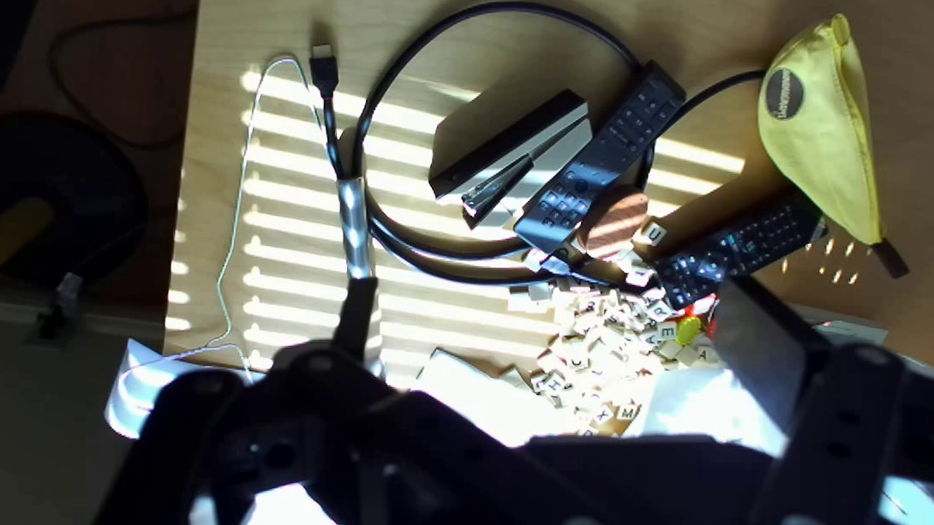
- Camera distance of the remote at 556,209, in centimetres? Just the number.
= 53.5
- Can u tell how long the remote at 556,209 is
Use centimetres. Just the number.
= 17.7
